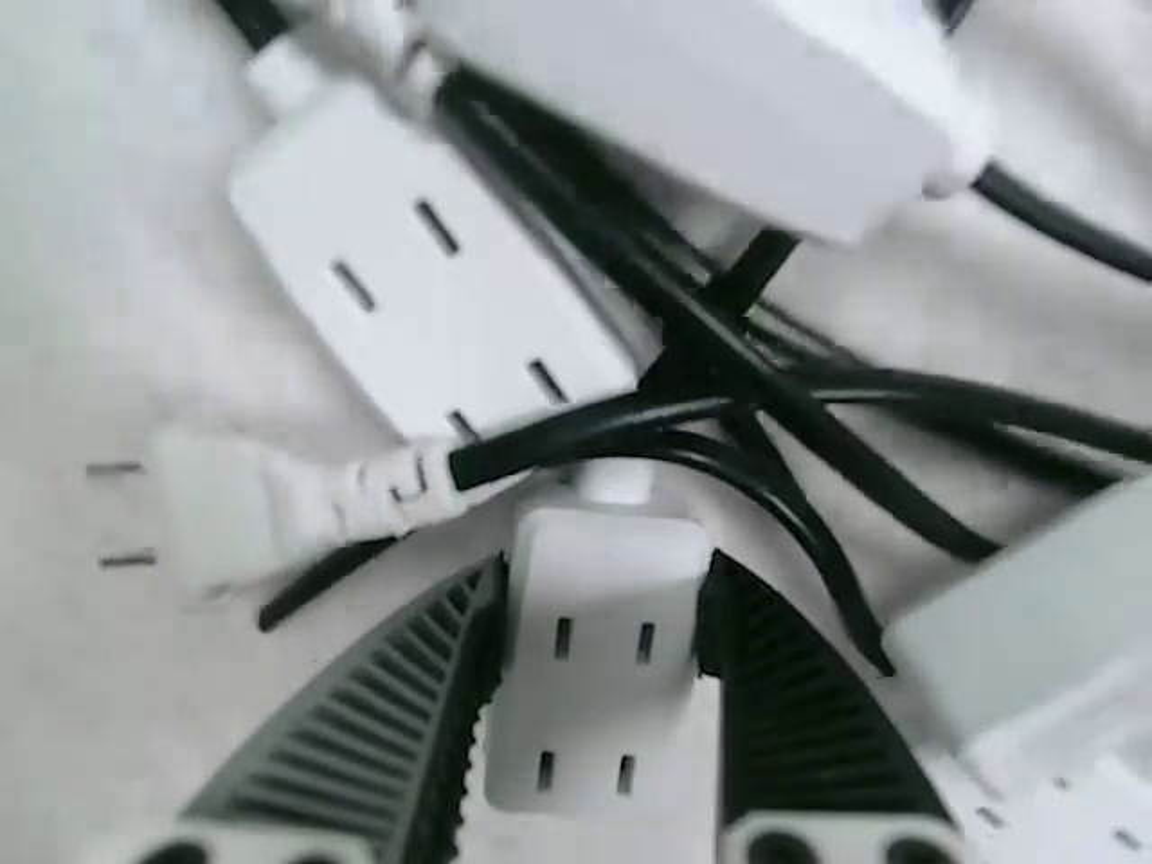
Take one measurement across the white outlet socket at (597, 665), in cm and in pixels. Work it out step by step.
Real span ≈ 2.8 cm
Endpoints: (510, 655), (697, 677)
Span in pixels = √((697 - 510)² + (677 - 655)²) = 188 px
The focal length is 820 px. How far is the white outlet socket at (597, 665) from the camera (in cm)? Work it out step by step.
Depth = focal length × real span / span in pixels = 820 × 2.8 / 188 = 12.2 cm
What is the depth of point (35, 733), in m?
0.14
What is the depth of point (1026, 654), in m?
0.12
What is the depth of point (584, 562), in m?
0.12
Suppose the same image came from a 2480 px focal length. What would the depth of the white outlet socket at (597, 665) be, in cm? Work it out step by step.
Depth = focal length × real span / span in pixels = 2480 × 2.8 / 188 = 36.9 cm
